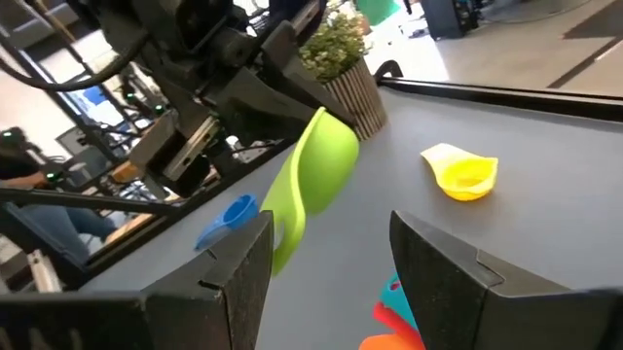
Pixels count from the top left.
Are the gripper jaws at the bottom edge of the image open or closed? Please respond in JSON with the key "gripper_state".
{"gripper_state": "open"}
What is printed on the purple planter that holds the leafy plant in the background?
The planter is striped brown, not purple.
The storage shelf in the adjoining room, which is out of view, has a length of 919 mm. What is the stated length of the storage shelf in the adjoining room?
919 mm
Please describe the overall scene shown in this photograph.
The photograph shows a grey tabletop with several brightly coloured objects on it, viewed past dark gripper jaws. A black robotic arm extends from the upper left near a bright green curved object, and a potted plant stands behind it. Further equipment and a light-coloured floor are visible in the background.
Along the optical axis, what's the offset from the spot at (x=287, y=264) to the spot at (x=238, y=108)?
-18.5 cm
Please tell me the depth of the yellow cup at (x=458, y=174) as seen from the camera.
33.3 cm
